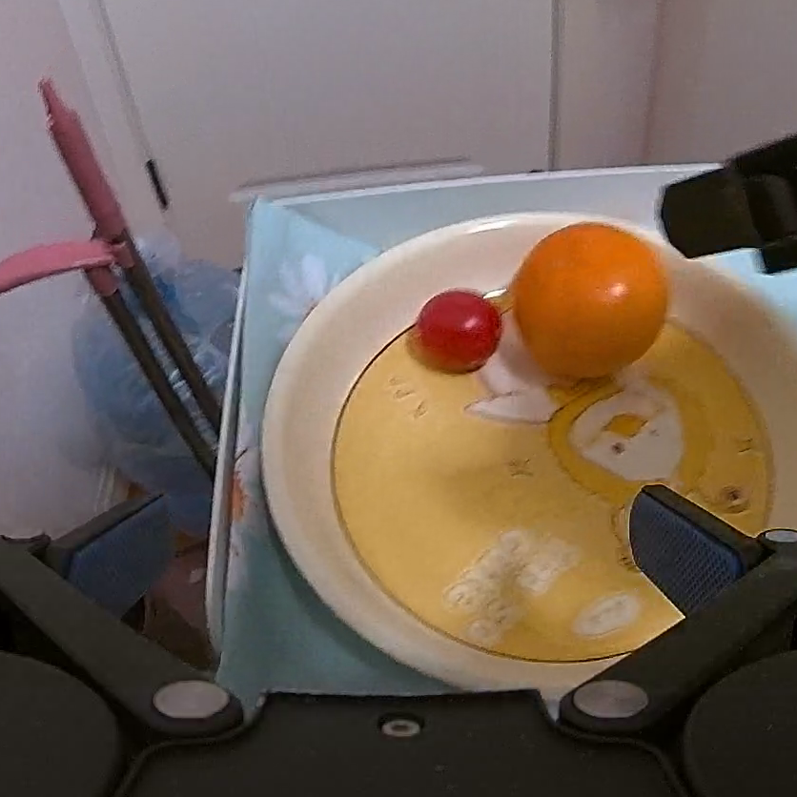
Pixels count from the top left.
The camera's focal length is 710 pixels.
<question>Pulling the orange fruit located at (588, 290) toward the side edge of the photo it's closest to: left or right?</question>
<answer>right</answer>
<question>Loading items starting from the right side of the image, is the orange fruit located at (588, 290) loaded after or before the red fruit located at (456, 333)?</question>
<answer>before</answer>
